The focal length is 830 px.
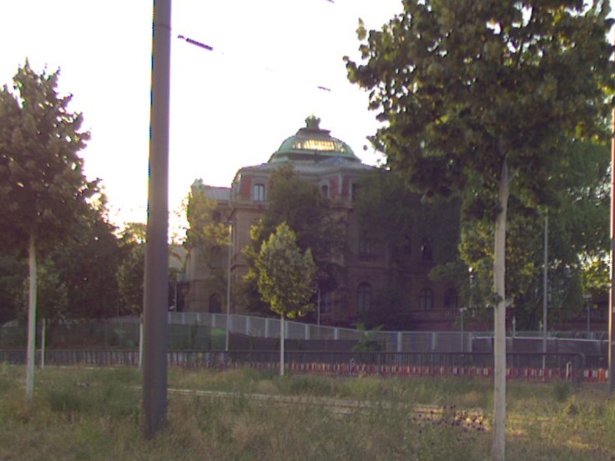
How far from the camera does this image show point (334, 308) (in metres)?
78.5

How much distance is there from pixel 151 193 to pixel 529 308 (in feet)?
146

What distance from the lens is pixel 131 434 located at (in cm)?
1171

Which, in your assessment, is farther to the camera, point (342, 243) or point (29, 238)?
point (342, 243)

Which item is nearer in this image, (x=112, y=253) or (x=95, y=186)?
(x=95, y=186)

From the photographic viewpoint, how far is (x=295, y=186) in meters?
74.8

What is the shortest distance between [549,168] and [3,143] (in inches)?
407

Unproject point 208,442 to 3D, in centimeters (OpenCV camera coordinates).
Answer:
(-122, 256, 1025)

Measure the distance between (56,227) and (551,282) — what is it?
43.1m

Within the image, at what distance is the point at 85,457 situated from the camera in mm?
8860

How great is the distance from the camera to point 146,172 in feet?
40.4

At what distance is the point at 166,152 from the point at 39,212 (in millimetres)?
3764

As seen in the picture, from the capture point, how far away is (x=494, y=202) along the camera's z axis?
7.95 meters

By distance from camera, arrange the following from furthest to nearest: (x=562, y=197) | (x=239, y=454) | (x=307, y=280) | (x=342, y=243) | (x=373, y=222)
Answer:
(x=373, y=222)
(x=342, y=243)
(x=307, y=280)
(x=239, y=454)
(x=562, y=197)

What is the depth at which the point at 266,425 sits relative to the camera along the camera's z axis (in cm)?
1114

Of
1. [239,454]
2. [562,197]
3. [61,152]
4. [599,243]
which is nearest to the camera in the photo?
[562,197]

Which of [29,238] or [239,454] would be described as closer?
[239,454]

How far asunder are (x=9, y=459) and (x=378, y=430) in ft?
15.5

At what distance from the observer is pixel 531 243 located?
79.0 ft

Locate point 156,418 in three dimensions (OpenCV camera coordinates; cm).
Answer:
(-209, 254, 1158)

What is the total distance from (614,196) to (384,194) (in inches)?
2175

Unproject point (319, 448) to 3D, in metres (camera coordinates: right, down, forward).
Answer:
(0.13, 2.32, 8.93)

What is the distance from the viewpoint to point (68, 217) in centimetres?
1463
